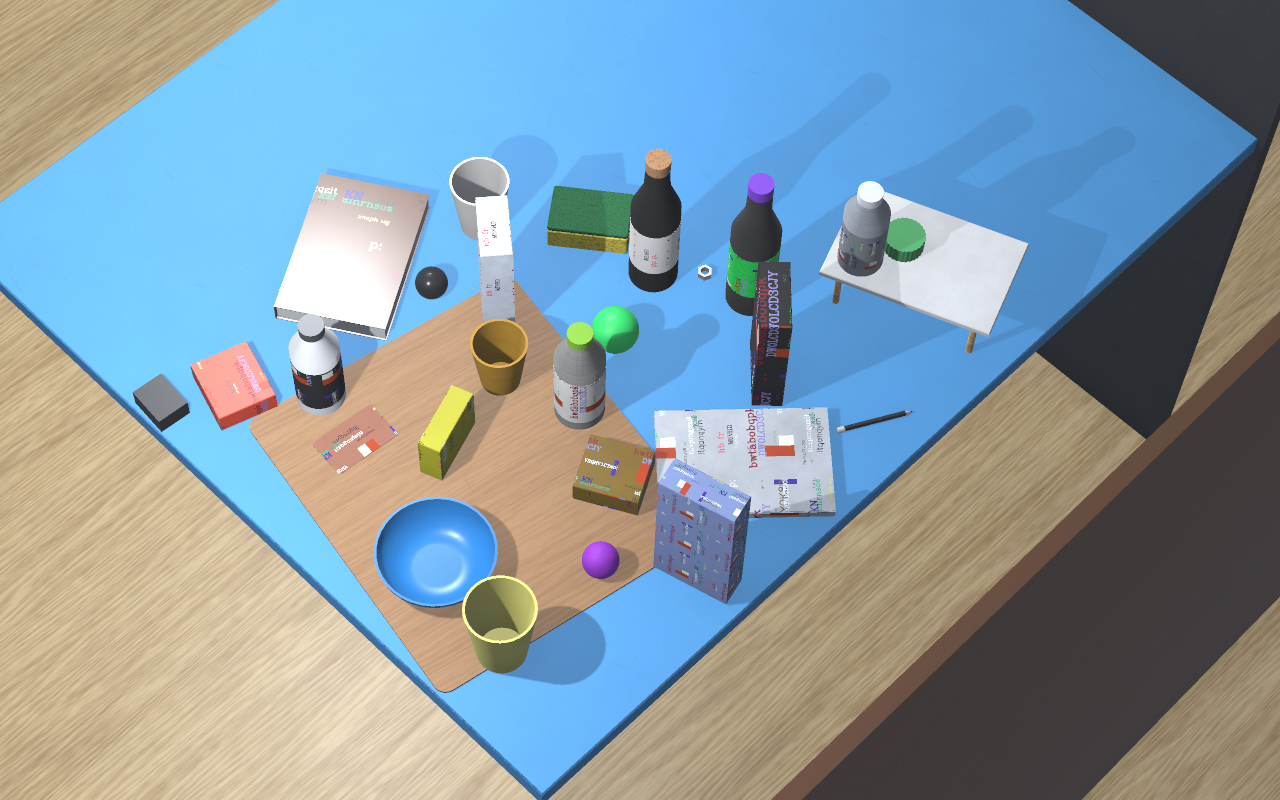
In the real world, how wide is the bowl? about 13 cm
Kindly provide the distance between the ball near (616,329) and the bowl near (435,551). about 34 cm
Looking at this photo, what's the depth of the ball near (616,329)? about 321 cm
